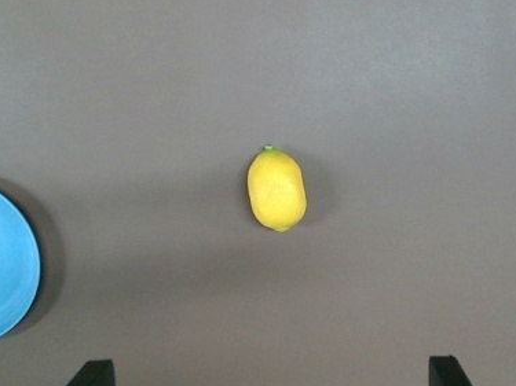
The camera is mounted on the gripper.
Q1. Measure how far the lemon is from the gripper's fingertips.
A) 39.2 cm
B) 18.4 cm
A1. A)

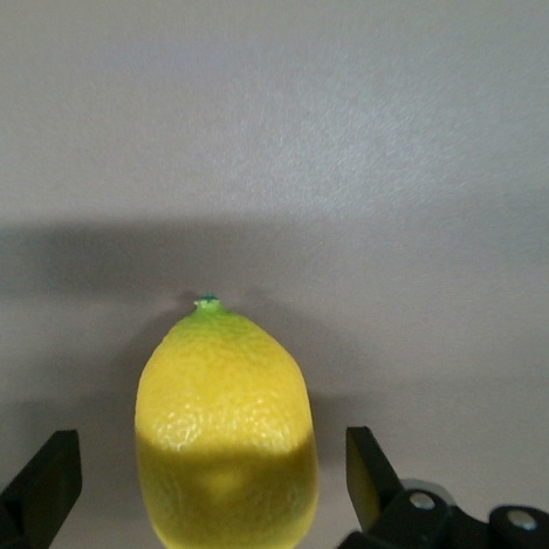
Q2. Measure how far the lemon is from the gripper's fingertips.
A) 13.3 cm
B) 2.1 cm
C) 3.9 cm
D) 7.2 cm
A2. C)

